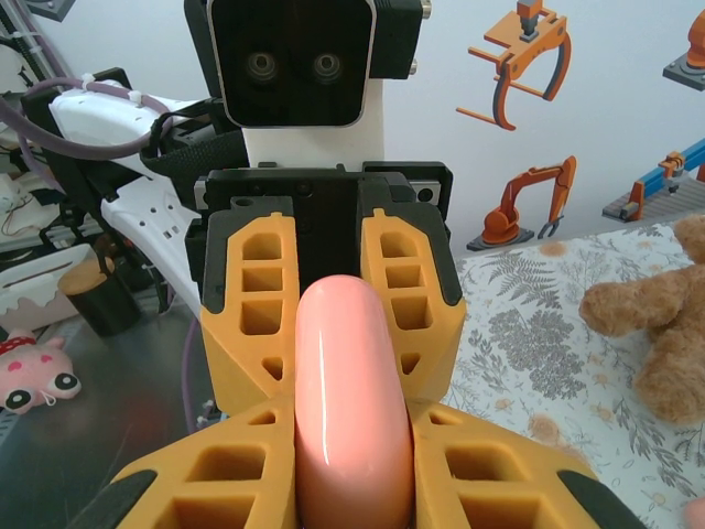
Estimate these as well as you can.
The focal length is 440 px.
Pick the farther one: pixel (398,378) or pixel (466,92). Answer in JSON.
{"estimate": "pixel (466,92)"}
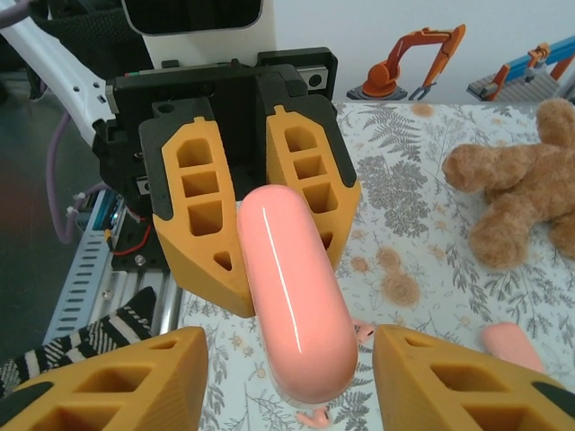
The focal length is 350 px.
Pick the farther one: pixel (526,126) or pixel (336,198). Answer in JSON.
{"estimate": "pixel (526,126)"}
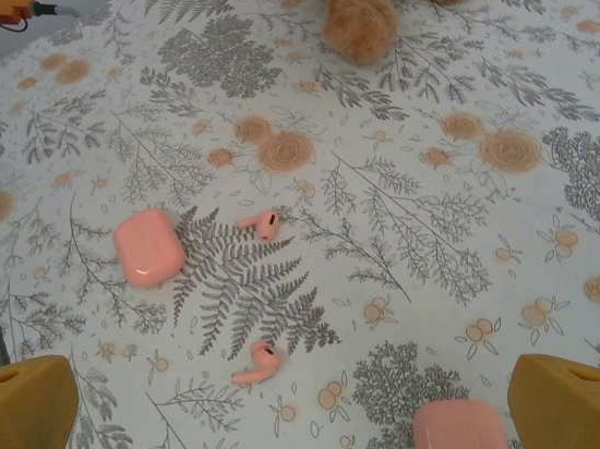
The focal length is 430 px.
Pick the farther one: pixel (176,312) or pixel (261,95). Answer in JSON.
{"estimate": "pixel (261,95)"}
